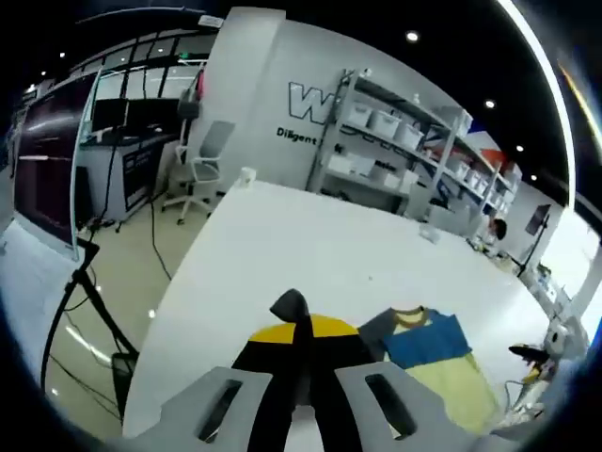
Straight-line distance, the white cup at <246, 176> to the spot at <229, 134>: 113 cm.
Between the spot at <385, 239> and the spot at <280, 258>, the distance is 48 cm.
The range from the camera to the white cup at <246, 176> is 79 cm.
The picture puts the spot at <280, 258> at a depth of 49 cm.
